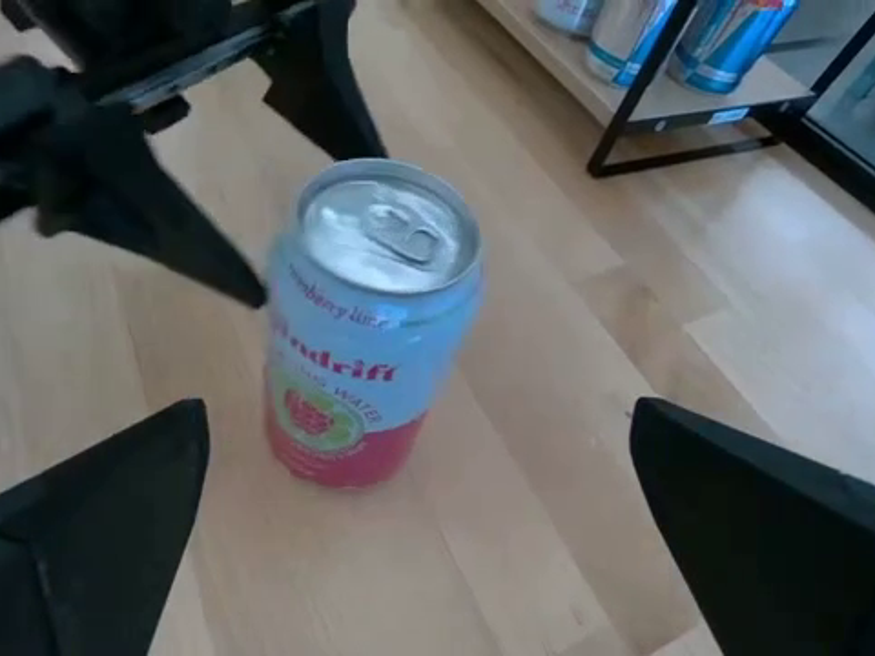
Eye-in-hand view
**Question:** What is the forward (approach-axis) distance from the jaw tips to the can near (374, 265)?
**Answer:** ~6.0 cm.

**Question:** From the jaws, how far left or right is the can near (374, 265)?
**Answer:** 1.1 cm to the left.

